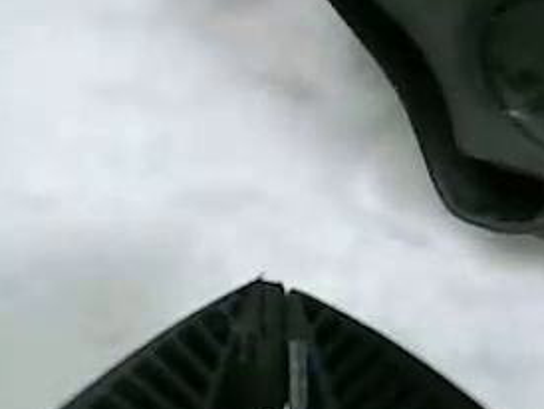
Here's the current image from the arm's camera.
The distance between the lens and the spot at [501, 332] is 7 in.
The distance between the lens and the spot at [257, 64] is 6 in.
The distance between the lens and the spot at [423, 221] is 7 in.
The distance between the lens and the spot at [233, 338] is 5 in.
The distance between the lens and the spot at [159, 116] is 7 in.
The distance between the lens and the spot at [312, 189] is 7 in.
